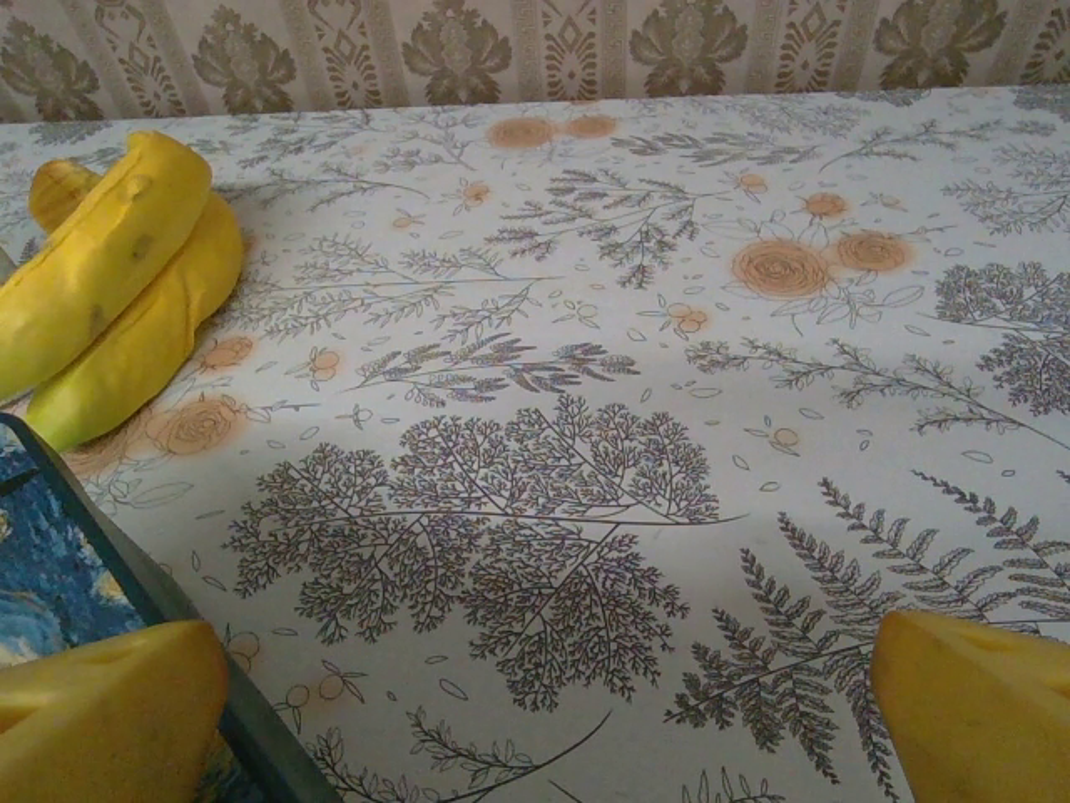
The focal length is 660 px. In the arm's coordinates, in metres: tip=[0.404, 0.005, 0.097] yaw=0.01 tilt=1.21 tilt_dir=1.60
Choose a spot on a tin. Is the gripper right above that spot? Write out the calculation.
Tin: pixel (67, 593)
Going straight down, the gripper lands at: (573, 797)
Offset right in the image: about -0.085 m
Offset up in the image: about 0.017 m
Image right, in the arm's axes = (cos(yaw), sin(yaw)) = (cos(0.01), sin(0.01)) = (1.000, 0.010)
Image up, in the arm's axes = (-sin(yaw), cos(yaw)) = (-0.010, 1.000)
Move = offset right * image right + offset up * image up = -0.085 * (1.000, 0.010) + 0.017 * (-0.010, 1.000) = (-0.085, 0.016) m
New position = tip + move = (0.404, 0.005) + (-0.085, 0.016) = (0.319, 0.021) m
Distance to move = sqrt((-0.085)^2 + 0.016^2) = 0.086 m
Lined up (within 0.02 m)? 0.086 >= 0.02, so no
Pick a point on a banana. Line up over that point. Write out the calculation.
Banana: pixel (117, 276)
Going straight down, the gripper lands at: (573, 797)
Offset right in the image: about -0.152 m
Offset up in the image: about 0.156 m
Image right, in the arm's axes = (cos(yaw), sin(yaw)) = (cos(0.01), sin(0.01)) = (1.000, 0.010)
Image up, in the arm's axes = (-sin(yaw), cos(yaw)) = (-0.010, 1.000)
Move = offset right * image right + offset up * image up = -0.152 * (1.000, 0.010) + 0.156 * (-0.010, 1.000) = (-0.154, 0.154) m
New position = tip + move = (0.404, 0.005) + (-0.154, 0.154) = (0.250, 0.159) m
Distance to move = sqrt((-0.154)^2 + 0.154^2) = 0.218 m
Lined up before the move (within 0.02 m)? 0.218 >= 0.02, so no
